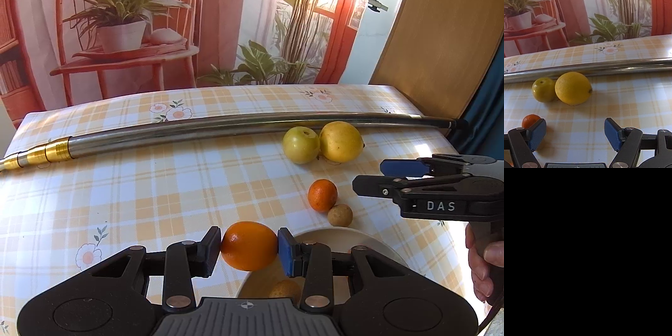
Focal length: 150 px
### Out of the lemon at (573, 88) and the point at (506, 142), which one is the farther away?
the lemon at (573, 88)

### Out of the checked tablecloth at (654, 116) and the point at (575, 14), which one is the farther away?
the point at (575, 14)

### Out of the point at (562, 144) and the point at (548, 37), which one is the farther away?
the point at (548, 37)

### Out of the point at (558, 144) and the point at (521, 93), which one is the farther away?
the point at (521, 93)

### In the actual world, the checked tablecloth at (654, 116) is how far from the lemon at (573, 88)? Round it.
around 5 in

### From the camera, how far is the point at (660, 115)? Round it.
around 9 in

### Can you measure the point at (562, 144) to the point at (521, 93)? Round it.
around 6 in

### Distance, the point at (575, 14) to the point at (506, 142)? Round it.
around 26 in

